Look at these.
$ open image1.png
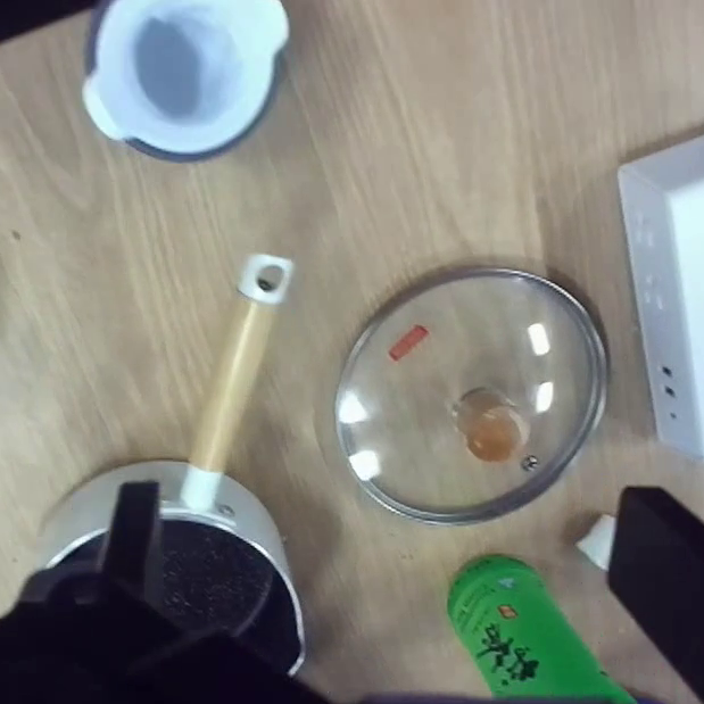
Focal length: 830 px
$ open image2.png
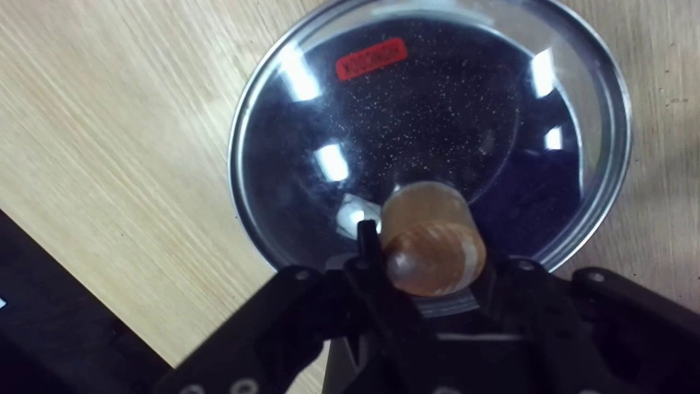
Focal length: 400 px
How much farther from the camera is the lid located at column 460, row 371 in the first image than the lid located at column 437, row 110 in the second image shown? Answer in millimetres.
348
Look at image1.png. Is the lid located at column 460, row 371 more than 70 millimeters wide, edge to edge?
yes
